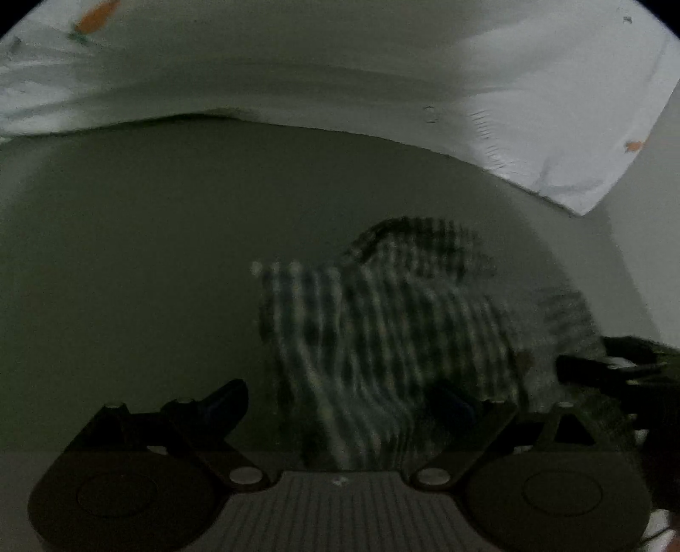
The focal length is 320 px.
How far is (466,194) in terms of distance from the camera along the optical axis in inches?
16.47

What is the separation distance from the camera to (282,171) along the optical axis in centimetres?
33.1

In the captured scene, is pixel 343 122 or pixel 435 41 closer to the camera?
pixel 435 41

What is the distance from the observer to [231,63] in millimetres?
276

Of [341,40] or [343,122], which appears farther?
[343,122]

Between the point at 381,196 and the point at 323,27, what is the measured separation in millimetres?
214

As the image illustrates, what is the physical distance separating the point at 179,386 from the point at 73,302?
0.116m

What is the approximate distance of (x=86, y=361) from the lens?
16.2cm

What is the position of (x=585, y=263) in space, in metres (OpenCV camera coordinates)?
(0.436, -0.070, 0.456)

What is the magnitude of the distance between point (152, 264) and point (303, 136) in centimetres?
26.7

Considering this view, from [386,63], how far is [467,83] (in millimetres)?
121

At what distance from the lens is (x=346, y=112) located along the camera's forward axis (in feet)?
1.242

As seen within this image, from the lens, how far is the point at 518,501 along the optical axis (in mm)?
48

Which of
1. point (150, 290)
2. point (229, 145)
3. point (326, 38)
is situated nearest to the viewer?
point (150, 290)

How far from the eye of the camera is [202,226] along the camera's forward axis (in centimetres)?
25.8

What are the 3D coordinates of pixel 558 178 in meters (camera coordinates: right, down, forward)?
(0.398, -0.232, 0.466)

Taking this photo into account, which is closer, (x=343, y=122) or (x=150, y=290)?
(x=150, y=290)

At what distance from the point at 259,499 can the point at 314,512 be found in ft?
0.037

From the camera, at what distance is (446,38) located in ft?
0.875

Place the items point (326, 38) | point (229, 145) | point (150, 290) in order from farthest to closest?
point (229, 145), point (326, 38), point (150, 290)

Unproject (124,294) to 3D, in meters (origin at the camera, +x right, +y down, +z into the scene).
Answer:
(-0.167, -0.006, 0.199)

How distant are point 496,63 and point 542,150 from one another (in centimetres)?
19.9

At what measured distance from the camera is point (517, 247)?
0.389 m
